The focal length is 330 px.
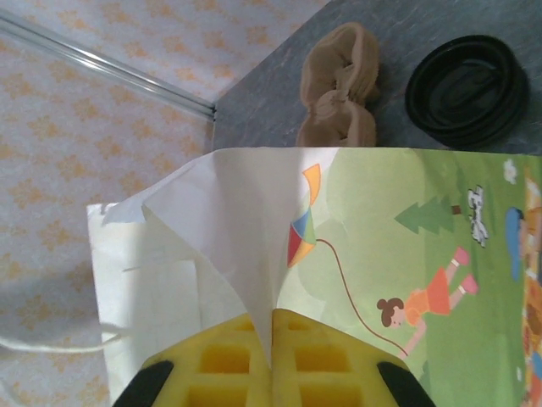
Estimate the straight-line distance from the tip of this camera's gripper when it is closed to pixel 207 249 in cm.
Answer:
3.1

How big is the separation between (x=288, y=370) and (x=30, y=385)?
0.722 metres

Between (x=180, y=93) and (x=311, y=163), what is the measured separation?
2.725 ft

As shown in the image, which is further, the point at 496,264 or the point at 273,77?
the point at 273,77

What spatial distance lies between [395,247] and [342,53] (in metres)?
0.364

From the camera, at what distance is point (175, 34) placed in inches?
27.41

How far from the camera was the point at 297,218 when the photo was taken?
0.122m

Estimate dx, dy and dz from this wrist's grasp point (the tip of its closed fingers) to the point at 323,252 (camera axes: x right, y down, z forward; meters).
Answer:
(0.019, -0.014, 0.041)

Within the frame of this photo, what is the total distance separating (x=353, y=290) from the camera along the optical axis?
142 mm

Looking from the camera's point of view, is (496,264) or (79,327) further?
(79,327)

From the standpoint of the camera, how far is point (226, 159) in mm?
90

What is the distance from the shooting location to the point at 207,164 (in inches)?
3.47

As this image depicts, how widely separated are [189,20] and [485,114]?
59.8 cm

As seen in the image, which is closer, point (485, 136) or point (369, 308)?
point (369, 308)

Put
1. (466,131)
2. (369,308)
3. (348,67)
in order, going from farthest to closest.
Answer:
(348,67) > (466,131) > (369,308)

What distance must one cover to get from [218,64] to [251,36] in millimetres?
120

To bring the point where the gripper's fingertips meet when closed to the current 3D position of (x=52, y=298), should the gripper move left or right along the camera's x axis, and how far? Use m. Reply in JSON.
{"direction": "left", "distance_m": 0.418}

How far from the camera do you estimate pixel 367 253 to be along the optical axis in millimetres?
146

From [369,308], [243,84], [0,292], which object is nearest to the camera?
[369,308]

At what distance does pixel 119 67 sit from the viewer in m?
0.780

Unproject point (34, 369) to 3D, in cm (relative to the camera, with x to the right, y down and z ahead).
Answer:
(-42.1, 29.5, 57.6)

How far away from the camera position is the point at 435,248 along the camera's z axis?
0.548 feet

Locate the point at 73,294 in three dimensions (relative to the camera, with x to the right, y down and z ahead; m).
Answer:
(-0.391, 0.182, 0.638)

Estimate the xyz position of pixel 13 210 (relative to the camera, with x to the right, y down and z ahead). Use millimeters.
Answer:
(-485, 18, 608)

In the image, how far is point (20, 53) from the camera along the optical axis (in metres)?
0.674

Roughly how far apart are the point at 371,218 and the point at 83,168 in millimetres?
719

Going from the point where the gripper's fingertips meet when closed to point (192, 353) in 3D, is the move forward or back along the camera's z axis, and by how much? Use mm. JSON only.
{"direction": "back", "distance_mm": 27}
